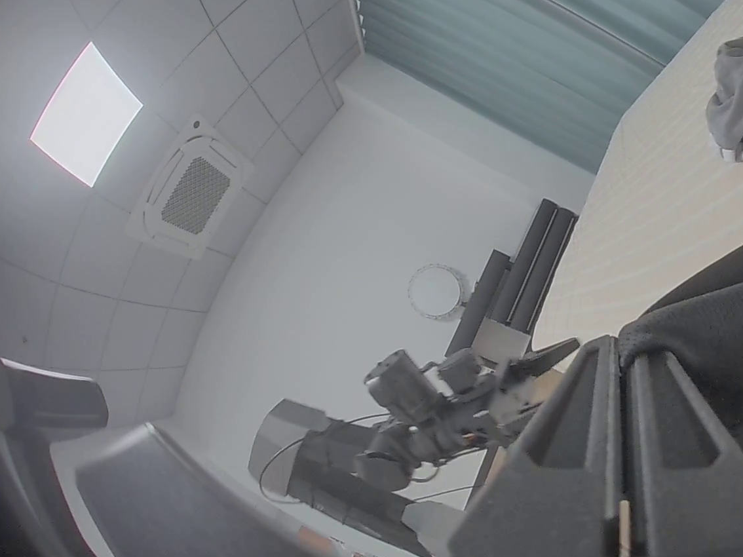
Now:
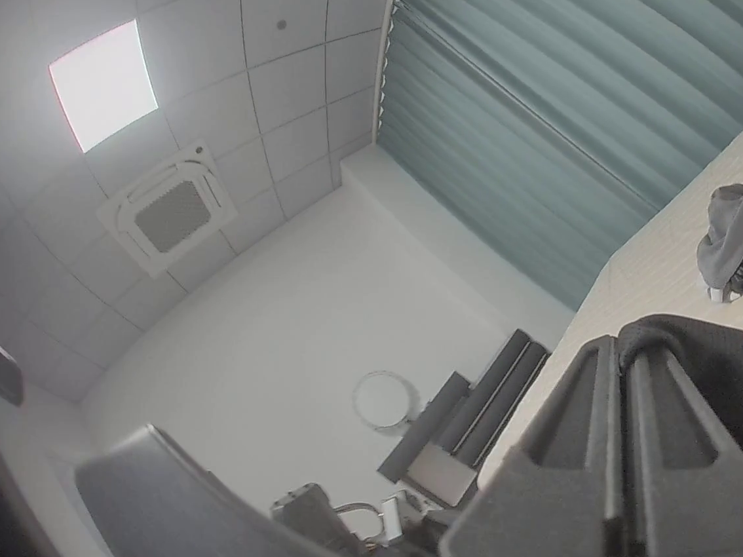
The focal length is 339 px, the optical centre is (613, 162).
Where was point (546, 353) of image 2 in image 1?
[574, 217]
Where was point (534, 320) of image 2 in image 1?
[558, 186]
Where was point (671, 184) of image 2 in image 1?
[674, 37]
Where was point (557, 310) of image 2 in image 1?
[578, 174]
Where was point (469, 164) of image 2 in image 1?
[464, 49]
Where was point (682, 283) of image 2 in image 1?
[693, 142]
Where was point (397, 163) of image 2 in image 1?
[392, 66]
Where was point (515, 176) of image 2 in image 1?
[513, 52]
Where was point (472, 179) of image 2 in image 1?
[470, 63]
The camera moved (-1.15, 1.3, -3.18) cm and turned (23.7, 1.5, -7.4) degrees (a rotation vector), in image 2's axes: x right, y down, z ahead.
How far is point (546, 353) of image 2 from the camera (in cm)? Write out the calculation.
In image 1: (574, 217)
Lens distortion: too large to triangulate
Depth by eye ≈ 279.4 cm
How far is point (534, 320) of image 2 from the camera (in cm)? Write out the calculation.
In image 1: (558, 186)
Lens distortion: too large to triangulate
Depth by eye ≈ 293.0 cm
